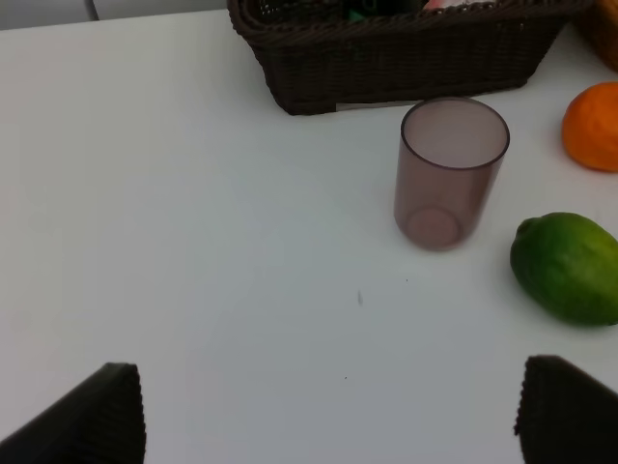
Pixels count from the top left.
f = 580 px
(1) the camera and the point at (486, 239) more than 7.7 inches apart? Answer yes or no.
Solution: Yes.
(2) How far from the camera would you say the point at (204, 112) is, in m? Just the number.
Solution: 0.516
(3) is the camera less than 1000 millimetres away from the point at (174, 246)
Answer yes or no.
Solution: Yes.
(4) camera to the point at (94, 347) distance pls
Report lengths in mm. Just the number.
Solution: 392
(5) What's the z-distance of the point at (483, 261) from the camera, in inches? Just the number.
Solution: 16.8
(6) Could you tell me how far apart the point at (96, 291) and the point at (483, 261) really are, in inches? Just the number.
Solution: 10.9
